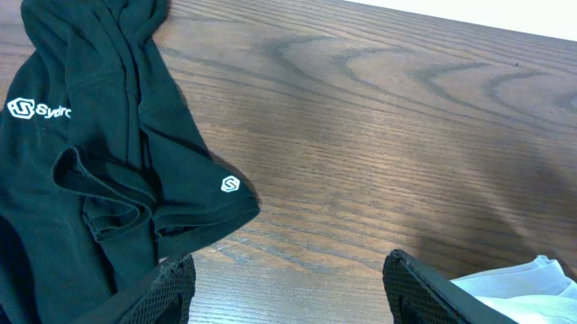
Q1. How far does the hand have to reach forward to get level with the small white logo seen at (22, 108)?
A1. Around 21.6 centimeters.

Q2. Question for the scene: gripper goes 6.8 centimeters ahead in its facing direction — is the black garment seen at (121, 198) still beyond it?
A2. Yes.

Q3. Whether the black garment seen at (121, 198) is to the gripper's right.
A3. No.

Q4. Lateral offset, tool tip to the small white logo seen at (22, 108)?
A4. Left by 27.1 centimeters.

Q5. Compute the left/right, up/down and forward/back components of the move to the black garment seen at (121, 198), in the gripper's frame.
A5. Left by 15.1 centimeters, then down by 7.1 centimeters, then forward by 14.8 centimeters.

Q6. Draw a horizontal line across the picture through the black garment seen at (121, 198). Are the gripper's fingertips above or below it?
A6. Below.

